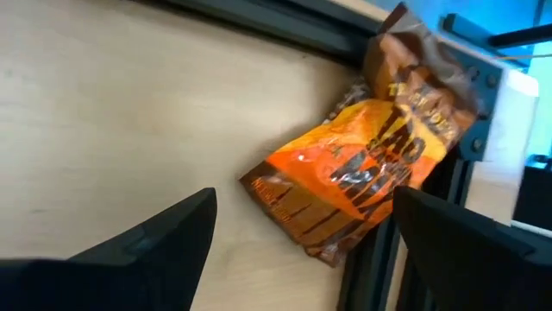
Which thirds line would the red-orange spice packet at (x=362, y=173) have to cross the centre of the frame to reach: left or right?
Left.
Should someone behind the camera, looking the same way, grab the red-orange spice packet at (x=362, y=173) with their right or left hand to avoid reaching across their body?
Right.
